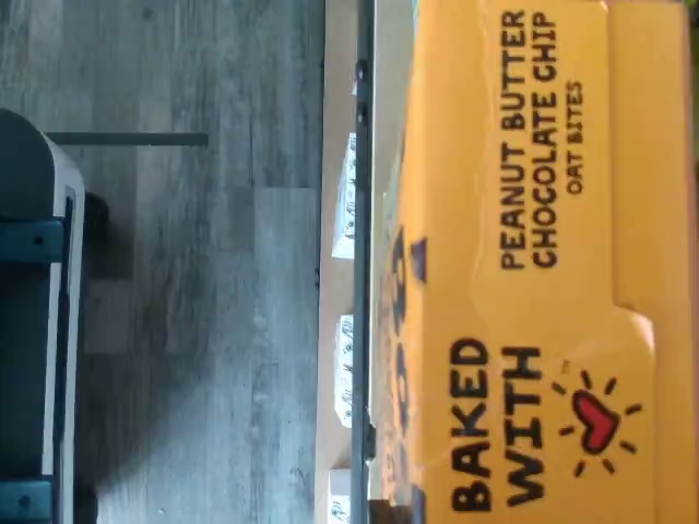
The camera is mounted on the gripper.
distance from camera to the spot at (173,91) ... 100.5 centimeters.
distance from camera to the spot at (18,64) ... 99.3 centimeters.
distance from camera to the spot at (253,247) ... 98.2 centimeters.
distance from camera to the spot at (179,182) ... 98.6 centimeters.
